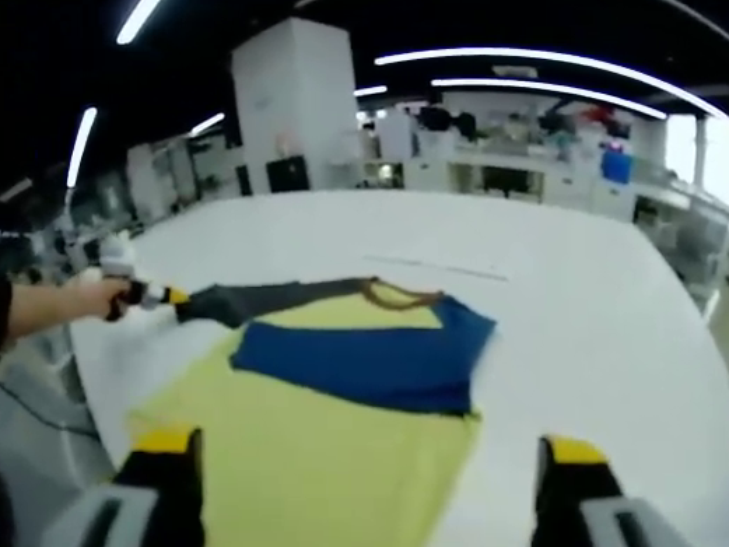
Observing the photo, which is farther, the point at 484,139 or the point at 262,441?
the point at 484,139

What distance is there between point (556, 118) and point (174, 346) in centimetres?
675.3

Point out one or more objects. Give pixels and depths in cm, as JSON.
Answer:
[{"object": "grey sleeve", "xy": [270, 302], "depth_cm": 48.1}, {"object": "blue sleeve", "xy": [367, 365], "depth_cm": 32.6}, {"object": "white pillar", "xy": [300, 107], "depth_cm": 248.0}, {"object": "collar", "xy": [396, 295], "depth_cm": 45.9}, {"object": "worktop", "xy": [603, 343], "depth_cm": 29.4}]

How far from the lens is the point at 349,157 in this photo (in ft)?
8.86

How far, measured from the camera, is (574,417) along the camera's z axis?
8.44 inches

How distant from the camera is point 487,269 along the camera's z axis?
20.25 inches

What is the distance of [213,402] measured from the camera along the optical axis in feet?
0.96

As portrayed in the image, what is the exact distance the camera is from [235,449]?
23.3 centimetres

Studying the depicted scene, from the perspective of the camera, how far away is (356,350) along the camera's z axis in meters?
0.35

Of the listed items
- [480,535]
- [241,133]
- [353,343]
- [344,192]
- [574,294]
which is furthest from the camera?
[241,133]

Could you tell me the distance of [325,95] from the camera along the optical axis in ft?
8.87

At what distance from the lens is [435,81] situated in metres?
5.32

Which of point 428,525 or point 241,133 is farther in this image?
point 241,133

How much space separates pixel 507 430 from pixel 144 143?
6.62 m

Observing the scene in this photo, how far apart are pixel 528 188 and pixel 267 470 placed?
11.325 feet

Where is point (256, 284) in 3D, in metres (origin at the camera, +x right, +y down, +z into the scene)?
(-0.214, 0.020, 0.555)

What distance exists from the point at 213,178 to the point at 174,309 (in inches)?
242.16

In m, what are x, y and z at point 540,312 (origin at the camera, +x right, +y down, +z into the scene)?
(0.264, 0.054, 0.379)
